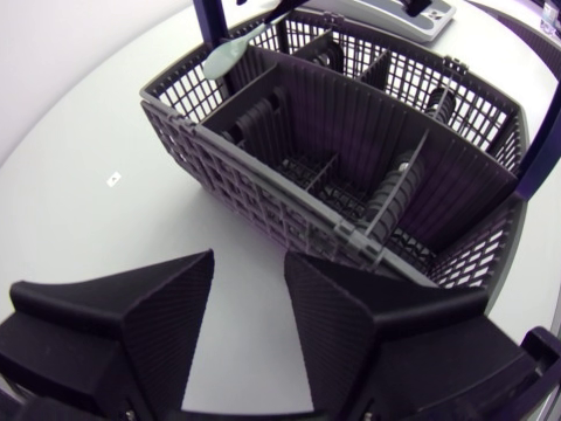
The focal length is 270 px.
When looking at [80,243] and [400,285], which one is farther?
[80,243]

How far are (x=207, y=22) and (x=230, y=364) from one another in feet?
0.814

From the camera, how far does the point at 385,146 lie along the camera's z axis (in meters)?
0.148

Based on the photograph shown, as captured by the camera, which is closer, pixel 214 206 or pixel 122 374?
pixel 122 374

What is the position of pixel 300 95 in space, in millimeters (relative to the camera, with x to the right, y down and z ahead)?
(15, -76, 164)

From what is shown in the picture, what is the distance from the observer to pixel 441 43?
0.343 metres

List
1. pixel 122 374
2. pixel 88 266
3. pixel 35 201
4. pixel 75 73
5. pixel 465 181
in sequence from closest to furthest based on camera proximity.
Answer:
pixel 122 374
pixel 465 181
pixel 88 266
pixel 35 201
pixel 75 73

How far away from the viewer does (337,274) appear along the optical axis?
2.81 inches

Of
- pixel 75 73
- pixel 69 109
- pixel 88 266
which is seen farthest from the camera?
pixel 75 73

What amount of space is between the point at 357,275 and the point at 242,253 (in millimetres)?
154

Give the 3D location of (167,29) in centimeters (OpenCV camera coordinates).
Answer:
(-24.5, -40.6, 45.5)

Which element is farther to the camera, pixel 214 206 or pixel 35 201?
pixel 35 201

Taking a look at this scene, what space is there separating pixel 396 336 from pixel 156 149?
304mm

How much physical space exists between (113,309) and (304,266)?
0.198 ft

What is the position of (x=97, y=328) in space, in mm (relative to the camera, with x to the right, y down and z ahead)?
(-31, 22, 35)

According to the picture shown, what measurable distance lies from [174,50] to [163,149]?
0.254m

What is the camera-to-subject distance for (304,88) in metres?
0.156

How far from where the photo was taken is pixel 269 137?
0.176 meters

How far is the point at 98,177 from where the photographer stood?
27.0 centimetres

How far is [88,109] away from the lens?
1.138 ft

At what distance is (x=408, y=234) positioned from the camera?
0.634ft

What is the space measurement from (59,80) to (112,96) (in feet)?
0.727

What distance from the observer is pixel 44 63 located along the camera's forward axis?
1.058 ft
